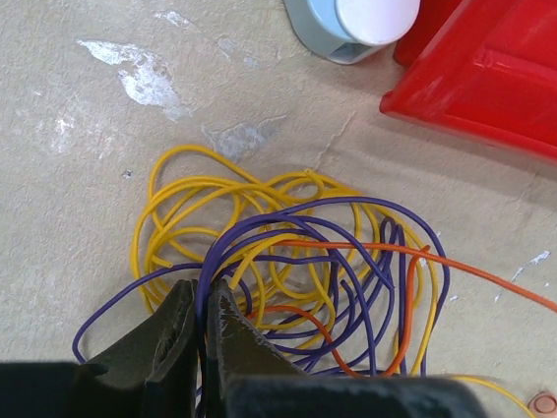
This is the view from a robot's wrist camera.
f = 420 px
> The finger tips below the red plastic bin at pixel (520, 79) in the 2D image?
Yes.
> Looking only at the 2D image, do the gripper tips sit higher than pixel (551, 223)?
No.
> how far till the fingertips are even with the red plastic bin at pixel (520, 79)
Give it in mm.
It's 24 millimeters.
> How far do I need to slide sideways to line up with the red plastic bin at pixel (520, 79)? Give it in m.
About 0.09 meters right, I think.
